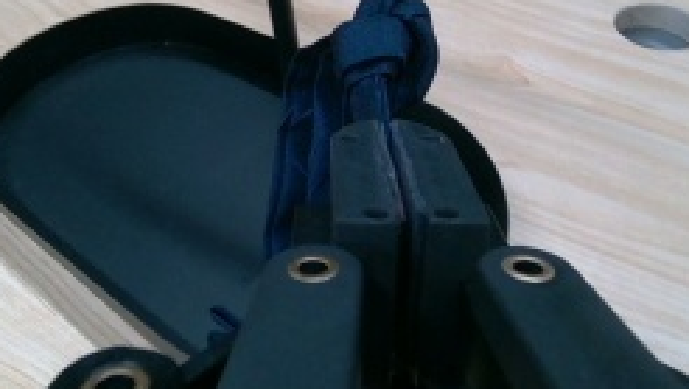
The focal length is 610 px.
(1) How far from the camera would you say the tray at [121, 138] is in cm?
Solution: 32
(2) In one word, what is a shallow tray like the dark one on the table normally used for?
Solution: Holding
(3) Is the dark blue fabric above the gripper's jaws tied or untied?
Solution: Tied in a knot
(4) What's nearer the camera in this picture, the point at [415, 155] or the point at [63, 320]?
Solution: point at [415, 155]
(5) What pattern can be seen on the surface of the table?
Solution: The table has a light wood grain pattern.
